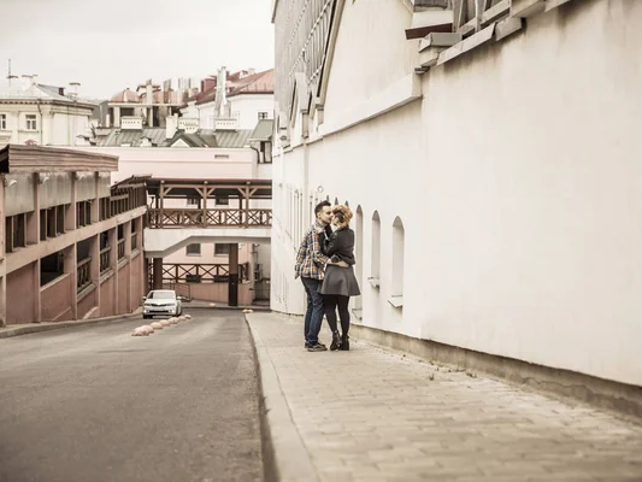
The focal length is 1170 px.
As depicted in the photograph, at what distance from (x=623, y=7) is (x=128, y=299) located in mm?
51598

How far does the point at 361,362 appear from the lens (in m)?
12.1

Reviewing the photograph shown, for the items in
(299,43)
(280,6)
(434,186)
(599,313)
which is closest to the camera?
(599,313)

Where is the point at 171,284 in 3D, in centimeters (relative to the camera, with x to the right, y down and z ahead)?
(-992, 292, 7786)

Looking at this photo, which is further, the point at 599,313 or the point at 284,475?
the point at 599,313

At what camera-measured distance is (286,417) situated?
7.29 m

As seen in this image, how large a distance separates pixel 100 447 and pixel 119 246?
4857 cm

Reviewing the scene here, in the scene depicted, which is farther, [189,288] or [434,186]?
[189,288]

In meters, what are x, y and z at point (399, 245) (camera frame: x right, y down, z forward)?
(1.06, 0.06, 15.90)

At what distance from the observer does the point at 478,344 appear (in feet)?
33.9

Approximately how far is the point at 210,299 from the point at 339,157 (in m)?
55.6

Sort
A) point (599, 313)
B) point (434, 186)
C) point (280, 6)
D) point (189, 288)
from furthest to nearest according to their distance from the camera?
point (189, 288) > point (280, 6) > point (434, 186) > point (599, 313)

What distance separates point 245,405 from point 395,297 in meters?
6.80

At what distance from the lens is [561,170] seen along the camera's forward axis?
826 cm

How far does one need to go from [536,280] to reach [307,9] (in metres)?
32.1

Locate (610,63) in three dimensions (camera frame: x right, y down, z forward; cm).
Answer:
(180, -111, 732)

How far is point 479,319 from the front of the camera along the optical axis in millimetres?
10408

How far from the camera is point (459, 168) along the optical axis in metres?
11.4

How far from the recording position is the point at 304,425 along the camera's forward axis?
6957 mm

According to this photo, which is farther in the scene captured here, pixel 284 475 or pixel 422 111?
pixel 422 111

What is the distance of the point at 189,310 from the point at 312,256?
5242 cm

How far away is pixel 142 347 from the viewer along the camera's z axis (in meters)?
19.2

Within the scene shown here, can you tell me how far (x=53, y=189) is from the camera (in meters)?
34.5
